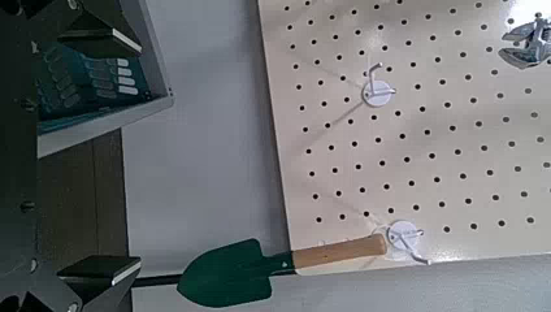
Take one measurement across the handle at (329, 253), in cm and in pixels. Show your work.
Actual size ≈ 8.9 cm
Endpoints: (293, 261), (385, 243)
Size in pixels = √((385 − 293)² + (261 − 243)²) = 94 px
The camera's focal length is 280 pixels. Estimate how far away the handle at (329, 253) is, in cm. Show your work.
Depth = focal length × actual size / size in pixels = 280 × 8.9 / 94 = 26.5 cm
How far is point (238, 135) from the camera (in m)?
0.414
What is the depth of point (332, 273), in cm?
37.2
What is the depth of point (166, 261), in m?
0.416
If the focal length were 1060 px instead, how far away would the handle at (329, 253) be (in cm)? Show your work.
Depth = focal length × actual size / size in pixels = 1060 × 8.9 / 94 = 100.4 cm
